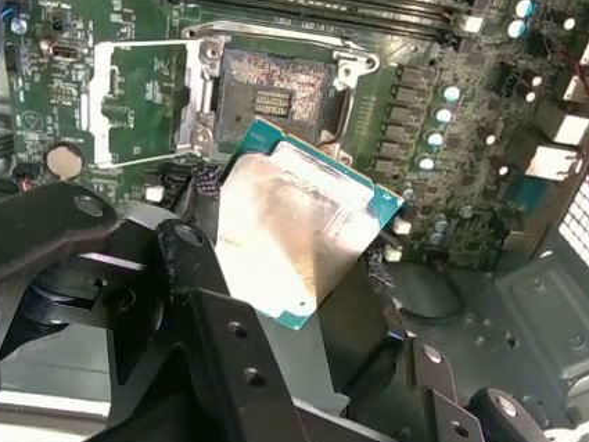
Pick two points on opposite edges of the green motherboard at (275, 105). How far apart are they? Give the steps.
Actual size: about 29.2 cm
Edge pixels: (13, 105), (561, 105)
Size in the image = 561 - 13 = 548 px
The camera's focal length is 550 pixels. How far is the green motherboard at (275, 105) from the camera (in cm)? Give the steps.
Depth = focal length * actual size / size in the image = 550 * 29.2 / 548 = 29.3 cm
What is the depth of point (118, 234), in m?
0.111
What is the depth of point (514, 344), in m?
0.278
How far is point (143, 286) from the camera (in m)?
0.109
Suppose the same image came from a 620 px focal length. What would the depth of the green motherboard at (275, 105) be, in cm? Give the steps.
Depth = focal length * actual size / size in the image = 620 * 29.2 / 548 = 33.0 cm
